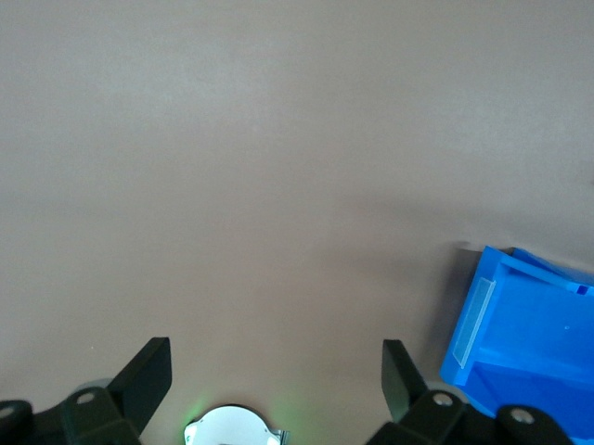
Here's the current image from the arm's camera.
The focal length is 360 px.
farther object (pixel <347, 169> | pixel <31, 323>) - Pixel <31, 323>.
pixel <321, 285> range from camera - 62.3 centimeters.
line length pixel <390, 186> to pixel <570, 333> - 42.1 centimeters.
camera-to-pixel <255, 186> distance - 58.7 centimeters.
pixel <570, 333> distance to camera - 63.0 centimeters.
pixel <553, 408> z distance from camera - 57.6 centimeters.
depth at pixel <390, 186> - 57.9 centimeters.
Euclidean distance pixel <31, 323> to pixel <255, 186> - 49.7 centimeters.
